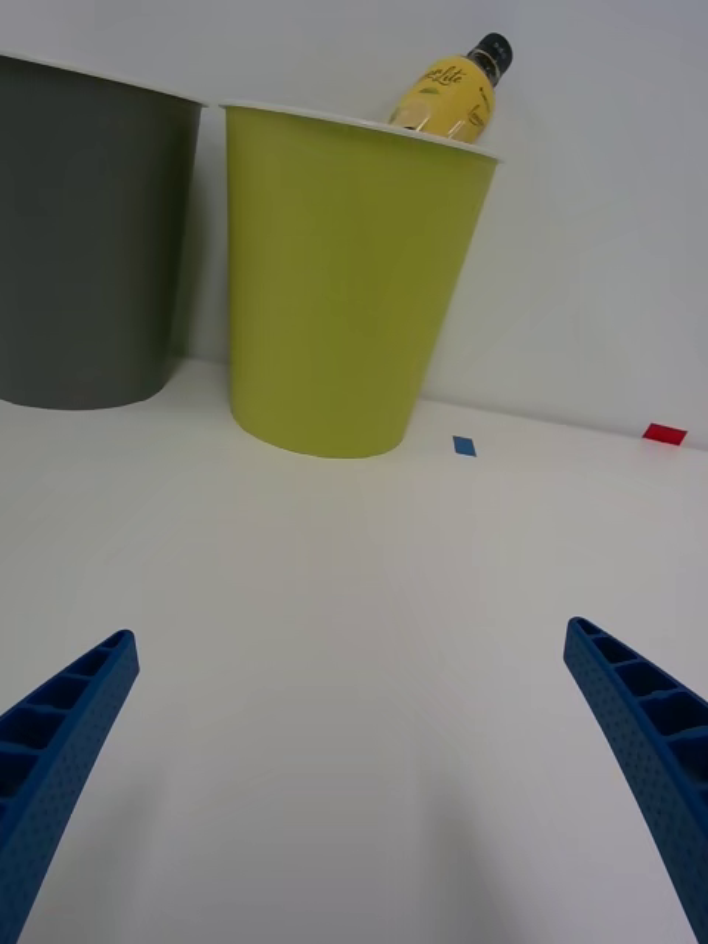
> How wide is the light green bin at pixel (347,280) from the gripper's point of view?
About 16.7 centimetres
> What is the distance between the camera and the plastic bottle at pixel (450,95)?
About 42.3 centimetres
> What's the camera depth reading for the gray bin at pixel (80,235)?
About 38.8 centimetres
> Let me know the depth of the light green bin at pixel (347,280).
About 38.5 centimetres
